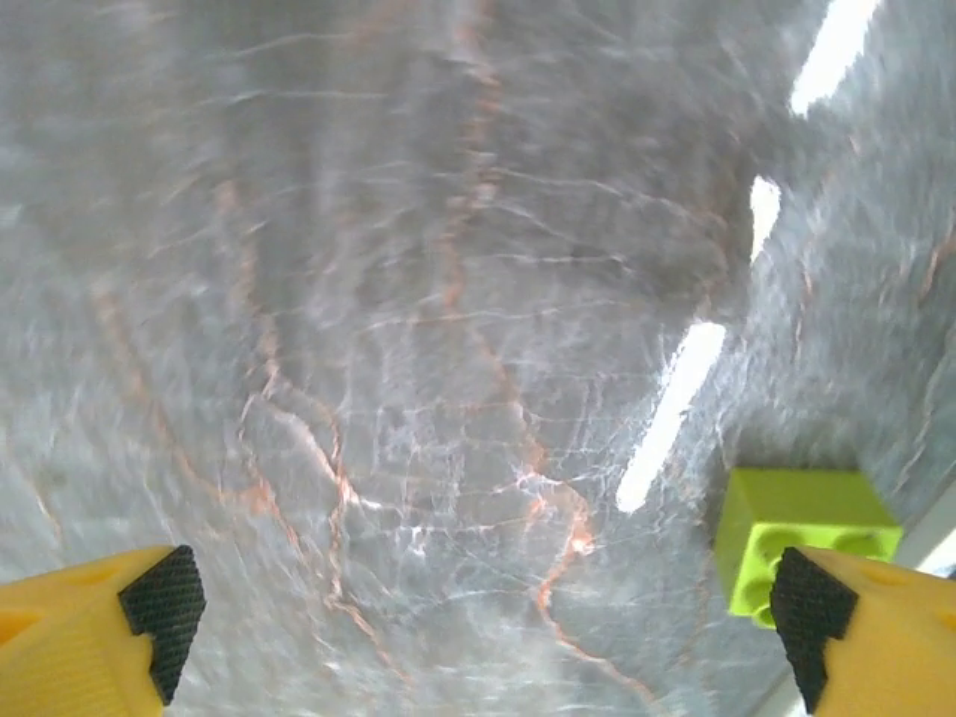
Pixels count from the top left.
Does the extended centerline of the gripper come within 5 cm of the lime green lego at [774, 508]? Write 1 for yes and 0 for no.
0
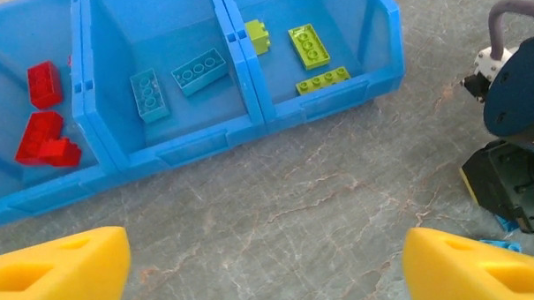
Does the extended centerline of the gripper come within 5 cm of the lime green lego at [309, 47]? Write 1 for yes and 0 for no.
0
